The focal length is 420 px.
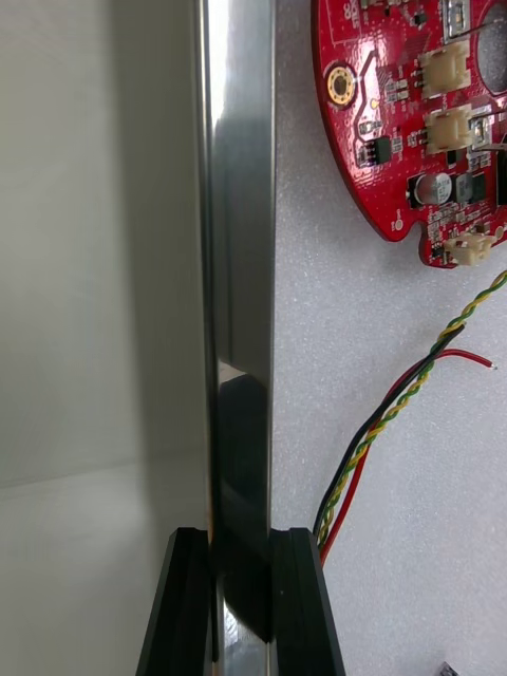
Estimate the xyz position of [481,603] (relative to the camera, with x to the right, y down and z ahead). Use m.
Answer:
(0.112, 0.126, 0.195)

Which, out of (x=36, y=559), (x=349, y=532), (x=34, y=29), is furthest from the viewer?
(x=349, y=532)

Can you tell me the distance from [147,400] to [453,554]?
0.153 meters

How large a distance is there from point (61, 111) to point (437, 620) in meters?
0.234

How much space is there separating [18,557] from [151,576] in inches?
1.40

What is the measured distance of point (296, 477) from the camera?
125 mm

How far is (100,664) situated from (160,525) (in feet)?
0.154

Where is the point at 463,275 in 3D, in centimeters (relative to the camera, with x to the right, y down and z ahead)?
(6.8, -1.9, 12.9)

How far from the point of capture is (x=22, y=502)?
0.095m

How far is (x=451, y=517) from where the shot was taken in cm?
16.4

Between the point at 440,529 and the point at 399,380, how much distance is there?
76mm

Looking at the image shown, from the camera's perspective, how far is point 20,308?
0.083 m

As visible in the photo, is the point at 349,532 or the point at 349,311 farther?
the point at 349,532

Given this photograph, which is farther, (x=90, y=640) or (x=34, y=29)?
(x=90, y=640)

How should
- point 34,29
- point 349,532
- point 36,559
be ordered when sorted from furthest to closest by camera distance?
point 349,532 > point 36,559 > point 34,29

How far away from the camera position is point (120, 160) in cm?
8.2

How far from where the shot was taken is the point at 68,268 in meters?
0.084

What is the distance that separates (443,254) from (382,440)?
61 millimetres

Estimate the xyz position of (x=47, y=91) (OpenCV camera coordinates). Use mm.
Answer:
(-35, -44, 74)

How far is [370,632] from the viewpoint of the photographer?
0.166 meters

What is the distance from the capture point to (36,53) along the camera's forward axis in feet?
0.236

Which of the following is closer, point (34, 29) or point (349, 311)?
point (34, 29)

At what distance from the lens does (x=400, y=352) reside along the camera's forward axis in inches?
5.00
